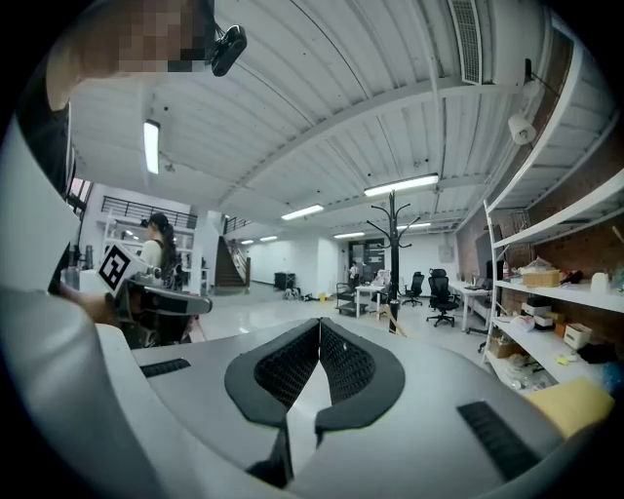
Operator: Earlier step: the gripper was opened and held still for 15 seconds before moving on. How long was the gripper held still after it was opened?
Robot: 15 seconds
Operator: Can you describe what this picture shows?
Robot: A fisheye view over a gripper with dark textured jaws shows a bright, open workspace with white shelves, office chairs, desks, a coat stand and people in the background.
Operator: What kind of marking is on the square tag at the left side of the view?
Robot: A black-and-white fiducial marker pattern
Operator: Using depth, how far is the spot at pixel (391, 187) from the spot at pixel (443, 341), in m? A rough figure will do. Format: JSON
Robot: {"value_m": 2.6}
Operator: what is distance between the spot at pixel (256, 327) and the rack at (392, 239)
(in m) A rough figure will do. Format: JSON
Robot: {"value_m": 2.8}
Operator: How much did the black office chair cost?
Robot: I can't tell the chair's price from the photo.
